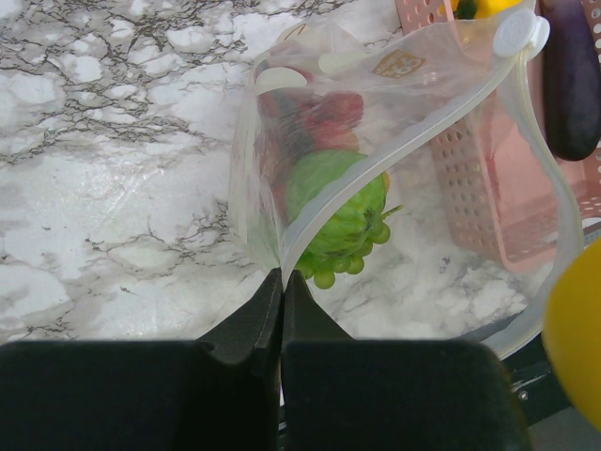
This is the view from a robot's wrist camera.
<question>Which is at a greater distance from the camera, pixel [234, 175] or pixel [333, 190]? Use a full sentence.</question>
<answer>Looking at pixel [234, 175] and pixel [333, 190], the one further back is pixel [234, 175].</answer>
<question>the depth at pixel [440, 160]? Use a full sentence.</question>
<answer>The distance between the lens and pixel [440, 160] is 37.6 centimeters.</answer>
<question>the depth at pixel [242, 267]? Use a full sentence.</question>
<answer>Relative to the camera, pixel [242, 267] sits at a depth of 35.8 centimeters.</answer>
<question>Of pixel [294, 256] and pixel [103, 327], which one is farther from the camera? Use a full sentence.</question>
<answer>As for pixel [103, 327] and pixel [294, 256], the farther away is pixel [103, 327].</answer>
